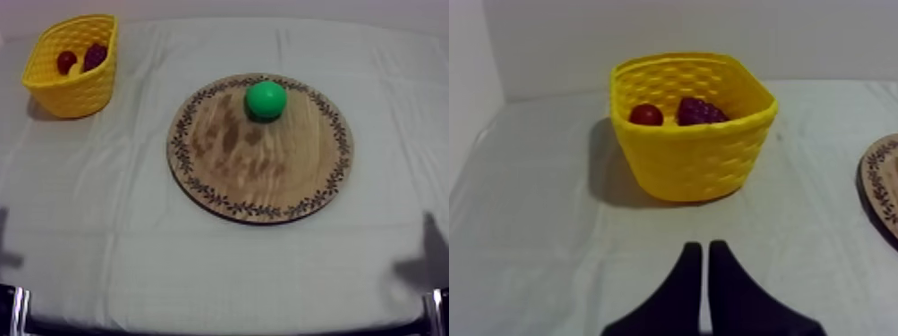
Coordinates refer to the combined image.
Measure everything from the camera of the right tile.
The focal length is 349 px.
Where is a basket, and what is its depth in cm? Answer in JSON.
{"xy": [691, 153], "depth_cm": 34.6}
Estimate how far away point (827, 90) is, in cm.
65.0
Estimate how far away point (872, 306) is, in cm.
27.2
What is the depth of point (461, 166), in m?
0.489
